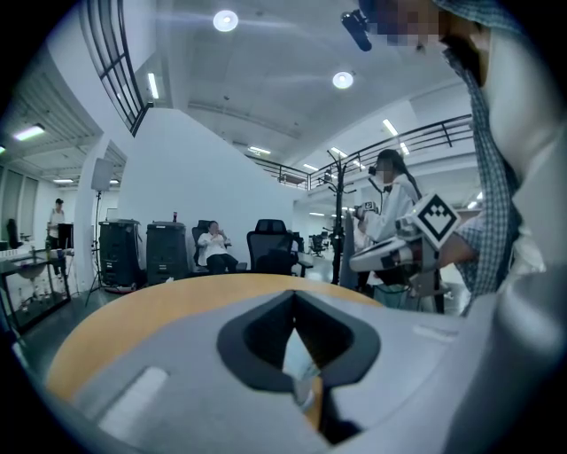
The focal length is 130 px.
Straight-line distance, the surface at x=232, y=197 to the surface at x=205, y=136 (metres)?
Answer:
About 1.402 metres
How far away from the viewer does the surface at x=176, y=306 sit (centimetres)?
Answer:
About 34.1 centimetres
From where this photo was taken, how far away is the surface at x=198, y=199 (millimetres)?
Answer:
About 2149 millimetres
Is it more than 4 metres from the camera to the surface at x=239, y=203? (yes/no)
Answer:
No
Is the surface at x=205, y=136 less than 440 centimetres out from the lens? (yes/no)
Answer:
Yes
